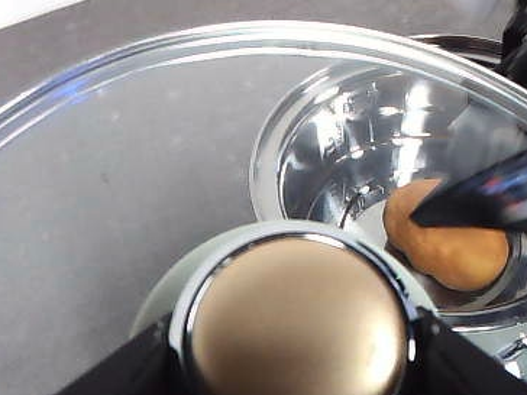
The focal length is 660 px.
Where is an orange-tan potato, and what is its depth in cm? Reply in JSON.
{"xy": [464, 258], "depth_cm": 42.0}
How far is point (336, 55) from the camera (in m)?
0.202
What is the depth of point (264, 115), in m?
0.639
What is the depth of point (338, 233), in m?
0.119
